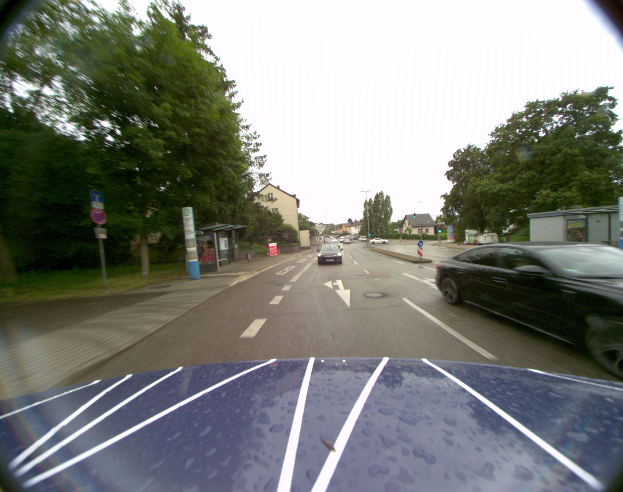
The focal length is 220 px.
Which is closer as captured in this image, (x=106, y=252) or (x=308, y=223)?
(x=106, y=252)

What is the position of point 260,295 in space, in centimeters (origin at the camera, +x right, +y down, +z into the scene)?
(-180, 162, 750)

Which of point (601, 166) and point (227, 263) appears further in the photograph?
point (601, 166)

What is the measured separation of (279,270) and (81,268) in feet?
41.7

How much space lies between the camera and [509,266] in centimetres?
503

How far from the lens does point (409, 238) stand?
73147 millimetres

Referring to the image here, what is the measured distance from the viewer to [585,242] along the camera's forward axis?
17.3 m

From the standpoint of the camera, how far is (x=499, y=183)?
32125 mm

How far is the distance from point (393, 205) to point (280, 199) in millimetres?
51148

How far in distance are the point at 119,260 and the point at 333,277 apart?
16985 mm

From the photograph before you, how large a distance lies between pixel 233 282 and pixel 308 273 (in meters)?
4.07

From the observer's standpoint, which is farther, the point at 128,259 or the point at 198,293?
the point at 128,259

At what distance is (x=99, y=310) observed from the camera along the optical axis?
6311mm

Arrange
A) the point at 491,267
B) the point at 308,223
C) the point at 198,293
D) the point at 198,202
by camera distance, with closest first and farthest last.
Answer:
the point at 491,267 < the point at 198,293 < the point at 198,202 < the point at 308,223

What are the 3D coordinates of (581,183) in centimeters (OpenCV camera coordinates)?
(2652, -637, 2161)

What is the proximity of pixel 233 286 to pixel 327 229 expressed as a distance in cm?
6445

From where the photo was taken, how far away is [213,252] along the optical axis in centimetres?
1290

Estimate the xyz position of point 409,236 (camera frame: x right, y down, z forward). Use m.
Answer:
(32.26, -3.95, 73.13)

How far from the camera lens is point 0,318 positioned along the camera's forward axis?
18.9ft

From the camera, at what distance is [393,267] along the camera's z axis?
547 inches

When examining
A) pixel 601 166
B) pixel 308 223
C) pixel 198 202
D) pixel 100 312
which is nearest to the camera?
pixel 100 312

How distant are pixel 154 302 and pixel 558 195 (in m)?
35.5

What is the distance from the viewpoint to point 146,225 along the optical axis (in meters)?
9.98
